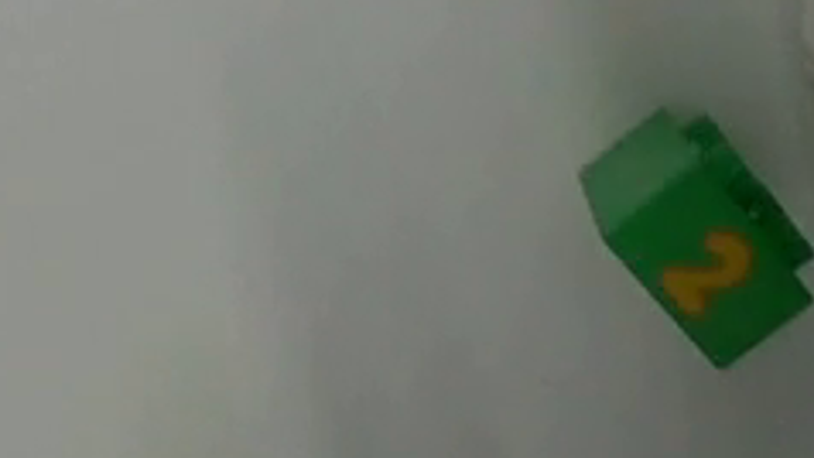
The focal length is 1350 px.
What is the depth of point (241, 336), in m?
0.24
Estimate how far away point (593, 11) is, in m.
0.22
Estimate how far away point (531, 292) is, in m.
0.24
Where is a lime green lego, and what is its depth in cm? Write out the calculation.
Location: (699, 230)
Endpoints: (623, 137), (778, 328)
Size in pixels = √((778 − 623)² + (328 − 137)²) = 246 px
Physical size ≈ 4.1 cm
Distance from the camera = focal length × physical size / size in pixels = 1350 × 4.1 / 246 = 22.5 cm
